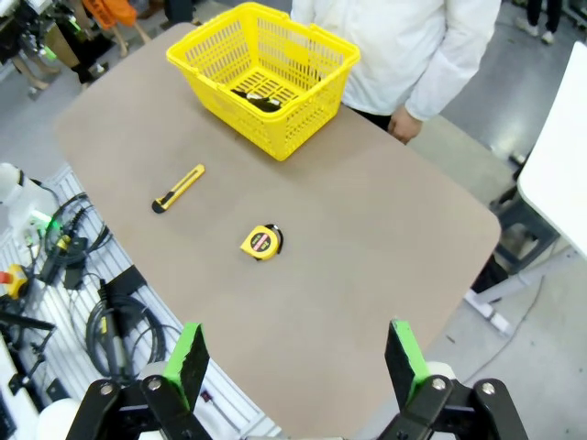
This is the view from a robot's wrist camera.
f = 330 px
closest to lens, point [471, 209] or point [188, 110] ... point [471, 209]
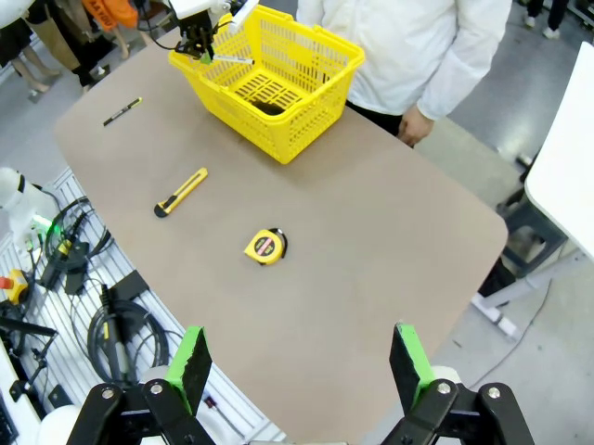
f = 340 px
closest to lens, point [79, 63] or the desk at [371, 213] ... the desk at [371, 213]
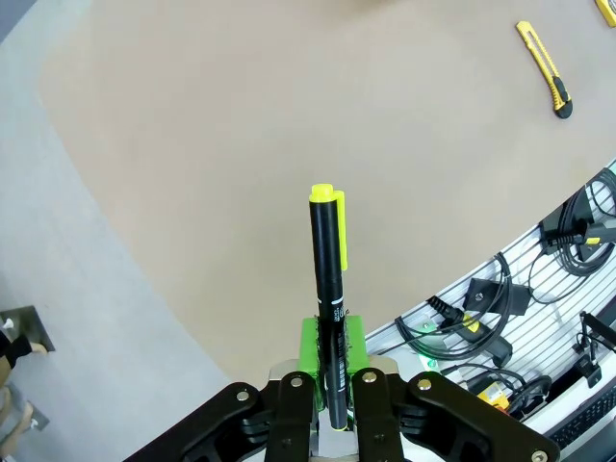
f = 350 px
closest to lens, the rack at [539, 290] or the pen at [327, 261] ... the pen
